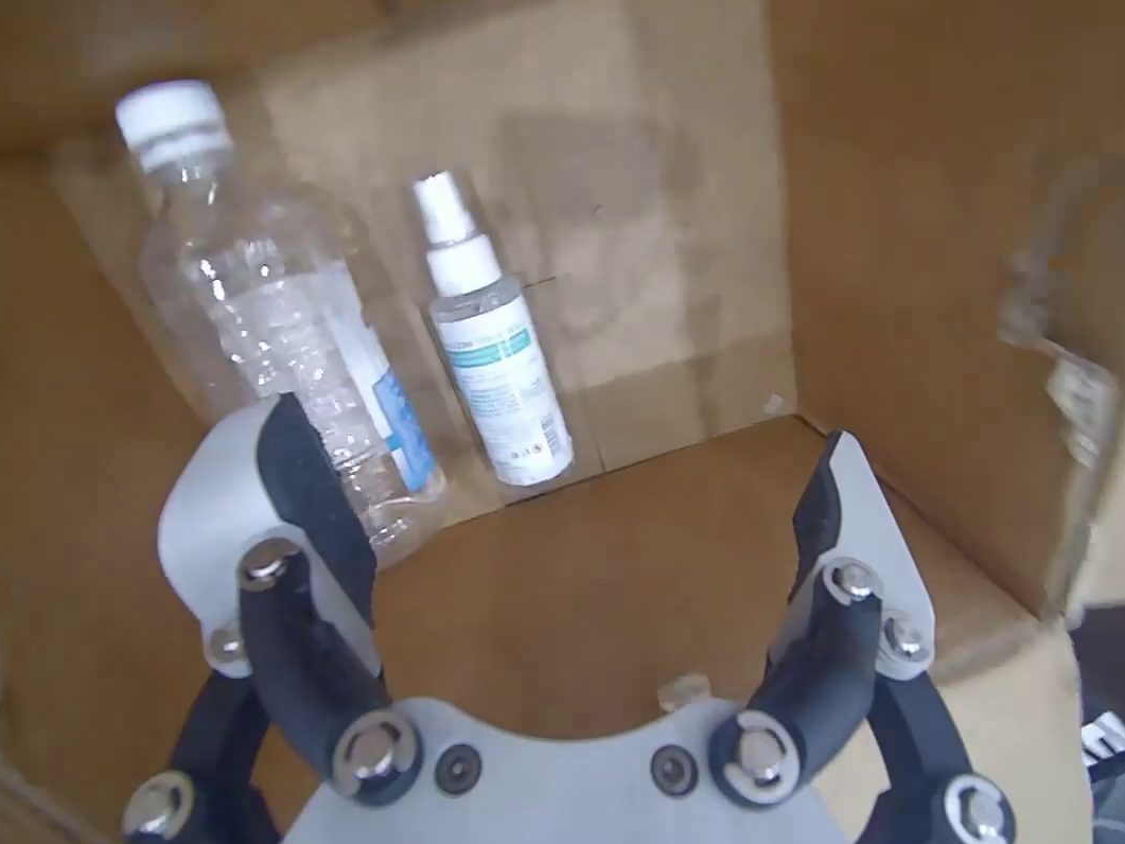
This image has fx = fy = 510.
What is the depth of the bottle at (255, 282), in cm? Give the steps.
Actual size ≈ 18.6 cm
Endpoints: (149, 86), (403, 556)
Apparent size = √((403 - 149)² + (556 - 86)²) = 534 px
Distance = focal length × actual size / apparent size = 510 × 18.6 / 534 = 17.8 cm
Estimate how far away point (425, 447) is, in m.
0.219
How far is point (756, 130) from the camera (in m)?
0.216
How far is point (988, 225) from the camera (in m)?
0.134
